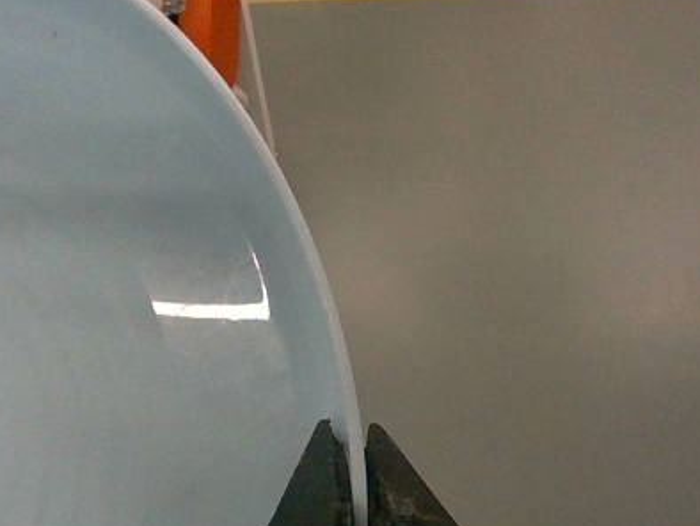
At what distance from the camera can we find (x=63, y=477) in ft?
0.387

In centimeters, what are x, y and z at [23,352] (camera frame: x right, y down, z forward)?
(-5.8, 1.6, 12.2)

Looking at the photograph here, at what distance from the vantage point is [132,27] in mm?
106

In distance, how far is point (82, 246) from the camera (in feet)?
0.384

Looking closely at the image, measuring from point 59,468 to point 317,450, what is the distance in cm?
5.1

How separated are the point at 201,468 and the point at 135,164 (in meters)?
0.050

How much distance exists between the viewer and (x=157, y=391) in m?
0.112

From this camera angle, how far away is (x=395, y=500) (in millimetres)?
80

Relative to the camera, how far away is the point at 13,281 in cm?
12.2

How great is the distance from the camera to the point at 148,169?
111 millimetres

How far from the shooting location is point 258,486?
106 mm

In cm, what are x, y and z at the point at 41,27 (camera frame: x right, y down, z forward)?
(-5.2, -4.0, 11.6)

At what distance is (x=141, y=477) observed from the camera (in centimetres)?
11.2

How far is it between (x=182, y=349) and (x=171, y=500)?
2.4 centimetres

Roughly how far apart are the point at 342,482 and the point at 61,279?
6.6cm

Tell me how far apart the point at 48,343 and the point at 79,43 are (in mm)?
51

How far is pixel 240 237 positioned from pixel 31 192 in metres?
0.043

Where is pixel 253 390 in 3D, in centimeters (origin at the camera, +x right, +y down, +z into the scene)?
(-1.5, 1.9, 10.7)
